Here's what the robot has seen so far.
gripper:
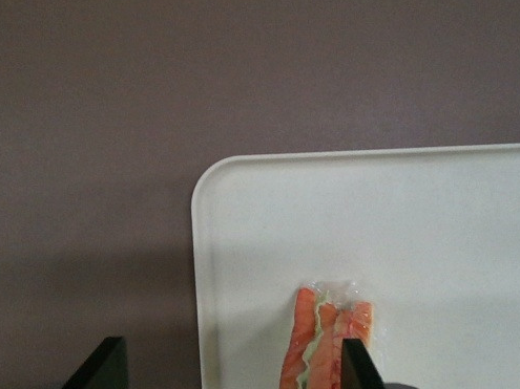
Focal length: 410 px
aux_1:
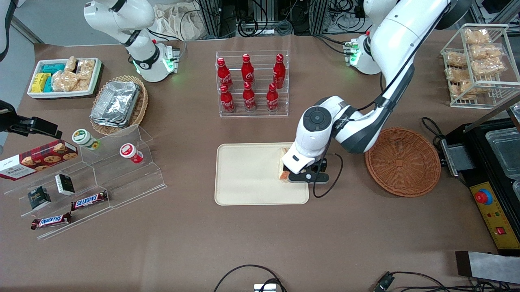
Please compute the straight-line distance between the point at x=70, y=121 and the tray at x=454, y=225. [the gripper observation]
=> Roughly 27.7 cm.
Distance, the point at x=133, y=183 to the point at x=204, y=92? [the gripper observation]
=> Roughly 8.0 cm.
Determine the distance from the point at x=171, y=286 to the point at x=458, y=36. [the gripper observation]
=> Roughly 26.5 cm.
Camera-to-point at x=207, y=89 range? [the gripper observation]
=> Roughly 28.6 cm.
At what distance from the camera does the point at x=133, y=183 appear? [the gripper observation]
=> Roughly 28.6 cm.
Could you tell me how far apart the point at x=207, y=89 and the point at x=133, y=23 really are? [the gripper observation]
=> Roughly 6.8 cm.
